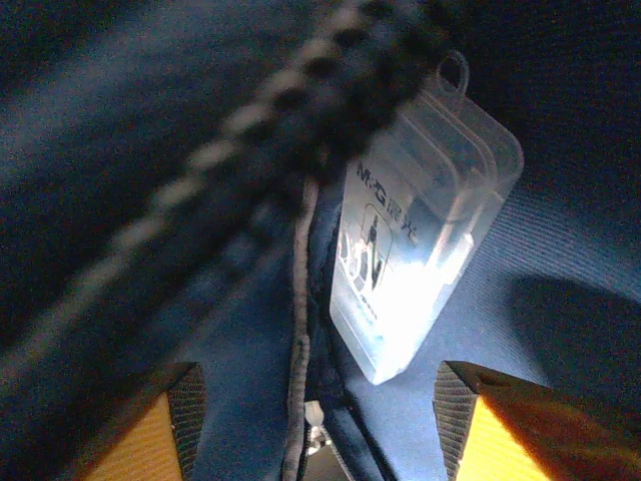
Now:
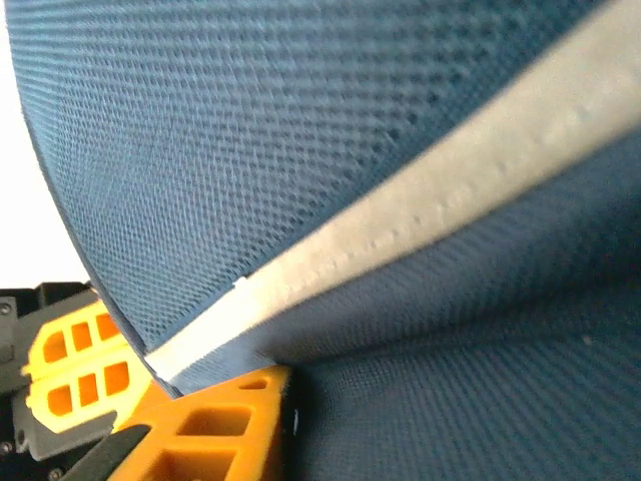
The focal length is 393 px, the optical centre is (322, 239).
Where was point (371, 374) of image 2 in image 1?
on the gripper
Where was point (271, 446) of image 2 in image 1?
on the gripper
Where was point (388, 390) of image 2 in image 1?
on the gripper
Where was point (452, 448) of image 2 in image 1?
on the gripper
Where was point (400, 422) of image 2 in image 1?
on the gripper
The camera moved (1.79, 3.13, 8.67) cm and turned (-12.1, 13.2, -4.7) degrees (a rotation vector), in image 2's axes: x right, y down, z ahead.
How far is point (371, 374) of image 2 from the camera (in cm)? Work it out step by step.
Same point in image 1: it moves with the camera, so can't triangulate
Depth ≈ 6.9 cm
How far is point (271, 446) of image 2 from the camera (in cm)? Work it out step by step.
Same point in image 1: it moves with the camera, so can't triangulate
Depth ≈ 6.0 cm
